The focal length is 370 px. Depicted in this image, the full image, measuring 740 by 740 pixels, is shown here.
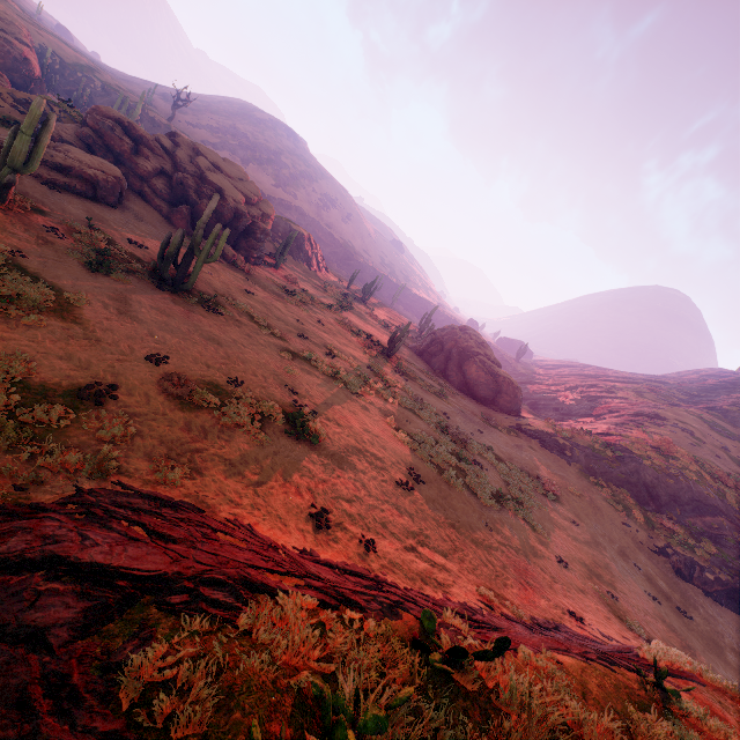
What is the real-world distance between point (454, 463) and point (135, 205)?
2143 centimetres

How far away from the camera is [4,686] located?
2041mm

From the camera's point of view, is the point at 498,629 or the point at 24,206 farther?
the point at 24,206

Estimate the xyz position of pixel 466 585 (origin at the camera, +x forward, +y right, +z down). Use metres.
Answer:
(8.44, 2.20, 4.92)

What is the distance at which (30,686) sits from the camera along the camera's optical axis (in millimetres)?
2055

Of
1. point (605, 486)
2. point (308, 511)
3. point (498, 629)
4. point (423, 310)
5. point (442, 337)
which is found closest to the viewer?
point (498, 629)

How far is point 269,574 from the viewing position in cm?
383

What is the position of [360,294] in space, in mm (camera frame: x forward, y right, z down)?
(54438, -1446, -11143)

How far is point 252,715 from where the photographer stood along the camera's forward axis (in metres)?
1.96

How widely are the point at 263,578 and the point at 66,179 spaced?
2073 centimetres

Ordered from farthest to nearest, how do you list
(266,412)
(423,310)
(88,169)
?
(423,310), (88,169), (266,412)

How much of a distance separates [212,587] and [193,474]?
14.1ft

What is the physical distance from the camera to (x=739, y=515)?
85.1 ft

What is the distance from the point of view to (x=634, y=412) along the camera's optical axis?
40.0 meters

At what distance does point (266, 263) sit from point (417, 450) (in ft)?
73.2

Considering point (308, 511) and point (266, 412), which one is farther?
point (266, 412)

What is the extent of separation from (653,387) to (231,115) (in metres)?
93.7

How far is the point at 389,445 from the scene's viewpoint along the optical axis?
13.4 m

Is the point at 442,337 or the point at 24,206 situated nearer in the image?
the point at 24,206

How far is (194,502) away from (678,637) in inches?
708

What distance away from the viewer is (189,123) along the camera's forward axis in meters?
65.5

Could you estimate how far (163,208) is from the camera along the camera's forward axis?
2209cm

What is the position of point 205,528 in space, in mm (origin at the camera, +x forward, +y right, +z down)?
(4723, -2103, 2029)
